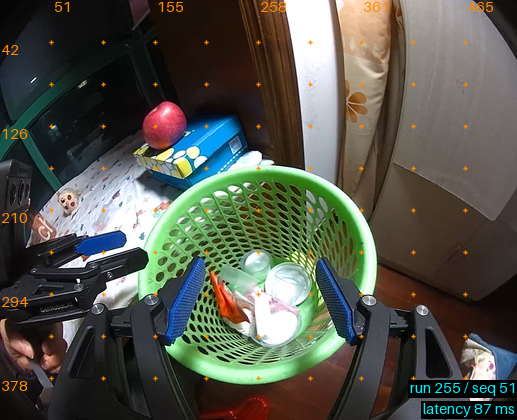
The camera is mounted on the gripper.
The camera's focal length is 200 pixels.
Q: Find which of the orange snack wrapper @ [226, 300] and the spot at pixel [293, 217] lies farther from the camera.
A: Farther: the spot at pixel [293, 217]
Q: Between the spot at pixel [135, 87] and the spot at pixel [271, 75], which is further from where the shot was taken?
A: The spot at pixel [135, 87], by depth.
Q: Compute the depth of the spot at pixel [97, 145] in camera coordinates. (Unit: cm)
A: Roughly 64 centimetres.
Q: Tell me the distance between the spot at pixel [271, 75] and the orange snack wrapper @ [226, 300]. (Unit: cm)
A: 36 centimetres or so.
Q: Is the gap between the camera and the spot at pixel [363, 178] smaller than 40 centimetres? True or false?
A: False.
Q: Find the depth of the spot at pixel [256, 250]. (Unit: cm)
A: Roughly 40 centimetres.
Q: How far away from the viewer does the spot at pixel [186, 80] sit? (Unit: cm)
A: Maybe 37 centimetres.
